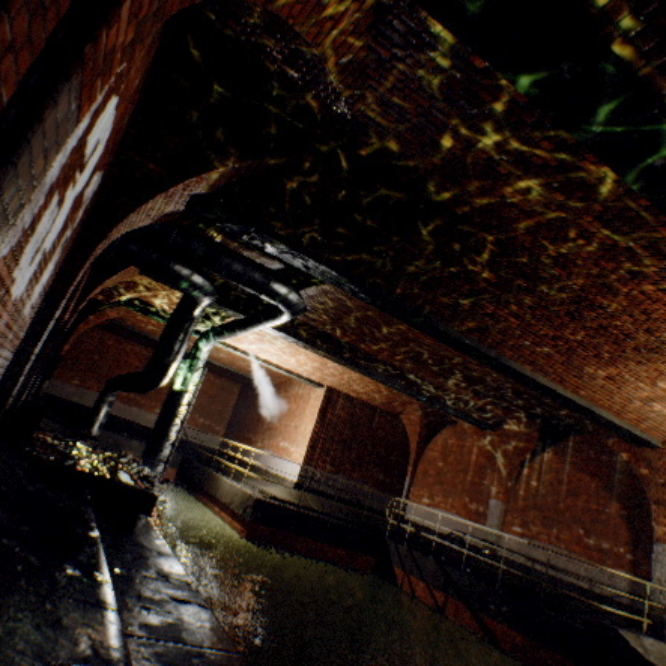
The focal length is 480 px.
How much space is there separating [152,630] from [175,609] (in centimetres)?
50

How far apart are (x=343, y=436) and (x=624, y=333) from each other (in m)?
12.5

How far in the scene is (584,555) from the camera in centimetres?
1363

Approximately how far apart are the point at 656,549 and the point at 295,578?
31.7ft

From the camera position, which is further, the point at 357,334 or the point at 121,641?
the point at 357,334

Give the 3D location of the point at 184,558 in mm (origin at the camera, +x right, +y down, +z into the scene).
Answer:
(-5511, 8252, 17850)

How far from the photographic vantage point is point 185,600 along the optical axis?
3779 mm

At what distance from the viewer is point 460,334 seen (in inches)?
360

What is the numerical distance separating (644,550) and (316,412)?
10.6m

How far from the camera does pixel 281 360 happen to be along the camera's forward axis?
17.6 meters

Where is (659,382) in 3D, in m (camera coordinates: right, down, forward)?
(6.11, 0.91, 9.43)

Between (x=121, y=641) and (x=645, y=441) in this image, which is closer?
(x=121, y=641)

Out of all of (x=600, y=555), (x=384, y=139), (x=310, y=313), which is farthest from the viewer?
(x=600, y=555)

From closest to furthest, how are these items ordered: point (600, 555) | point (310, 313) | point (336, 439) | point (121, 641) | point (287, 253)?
point (121, 641) → point (287, 253) → point (310, 313) → point (600, 555) → point (336, 439)

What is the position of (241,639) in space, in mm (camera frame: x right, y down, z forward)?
(-2675, 8786, 14167)

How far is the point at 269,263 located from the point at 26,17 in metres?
8.40

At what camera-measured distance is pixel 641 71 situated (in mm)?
3389

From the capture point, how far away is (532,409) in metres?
14.2

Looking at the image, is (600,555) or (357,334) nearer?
(357,334)

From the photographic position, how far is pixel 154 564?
14.4 ft

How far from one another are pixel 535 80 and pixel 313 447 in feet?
53.2

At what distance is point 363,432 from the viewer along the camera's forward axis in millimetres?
19506

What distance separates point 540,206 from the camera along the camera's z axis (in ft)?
17.9
